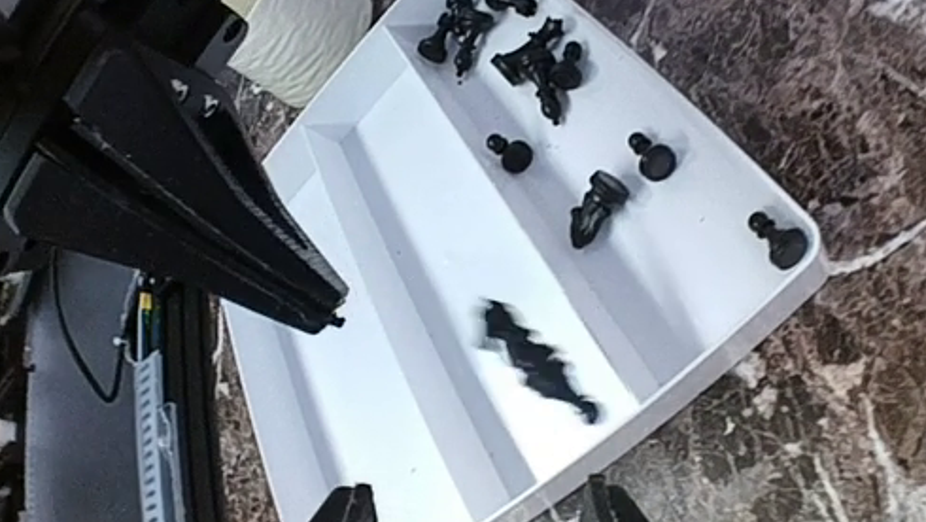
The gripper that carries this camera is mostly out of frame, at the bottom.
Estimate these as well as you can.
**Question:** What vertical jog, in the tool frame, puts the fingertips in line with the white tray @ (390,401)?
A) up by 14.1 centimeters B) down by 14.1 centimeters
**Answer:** B

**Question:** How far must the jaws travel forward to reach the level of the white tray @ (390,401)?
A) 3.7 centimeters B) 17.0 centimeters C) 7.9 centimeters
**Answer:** B

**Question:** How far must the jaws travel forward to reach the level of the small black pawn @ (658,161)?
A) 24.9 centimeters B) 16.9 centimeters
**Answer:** B

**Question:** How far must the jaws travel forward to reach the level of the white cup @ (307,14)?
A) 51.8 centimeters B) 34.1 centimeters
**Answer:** B

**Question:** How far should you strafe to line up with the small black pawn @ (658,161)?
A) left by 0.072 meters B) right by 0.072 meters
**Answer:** B

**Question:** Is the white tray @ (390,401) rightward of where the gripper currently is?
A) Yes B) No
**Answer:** B

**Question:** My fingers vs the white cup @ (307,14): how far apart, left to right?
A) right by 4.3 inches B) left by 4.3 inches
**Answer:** B

